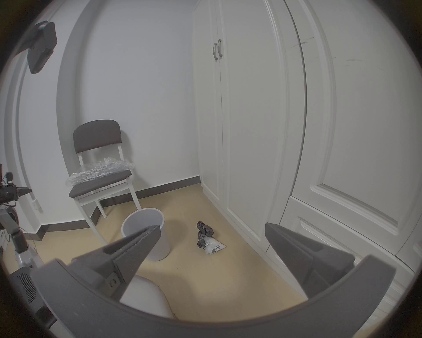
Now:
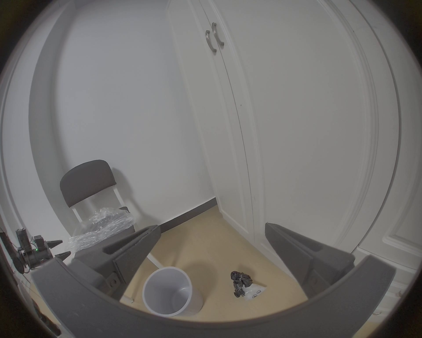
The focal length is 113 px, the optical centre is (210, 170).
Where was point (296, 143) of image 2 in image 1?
[248, 120]
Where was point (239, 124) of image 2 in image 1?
[221, 109]
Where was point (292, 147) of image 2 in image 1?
[246, 123]
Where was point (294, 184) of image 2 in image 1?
[247, 148]
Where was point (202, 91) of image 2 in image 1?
[205, 84]
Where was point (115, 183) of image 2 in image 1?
[120, 141]
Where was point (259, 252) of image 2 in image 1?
[226, 221]
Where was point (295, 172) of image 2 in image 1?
[247, 139]
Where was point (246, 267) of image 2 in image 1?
[213, 230]
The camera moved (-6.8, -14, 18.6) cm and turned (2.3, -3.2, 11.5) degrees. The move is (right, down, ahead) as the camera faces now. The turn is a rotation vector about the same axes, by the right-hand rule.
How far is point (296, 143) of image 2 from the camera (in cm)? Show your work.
Same point in image 1: (248, 120)
Lens distortion: too large to triangulate
Estimated depth ≈ 21.8 cm
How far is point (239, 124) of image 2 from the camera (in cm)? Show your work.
Same point in image 1: (221, 109)
Lens distortion: small
Corrected for the turn = (221, 109) rotated by (-2.3, 3.2, -11.5) degrees = (215, 113)
Disparity in x = 215 - 239 = -24 px
Pixels from centre = 215 - 210 = 5 px
Depth = (focal length · move right - pixels from centre · move ahead) / disparity = (113 · (-6.8) - 5 · 18.6) / (-24) = (-768.4 - 93) / (-24) = -861.4 / (-24) = 35.9 cm
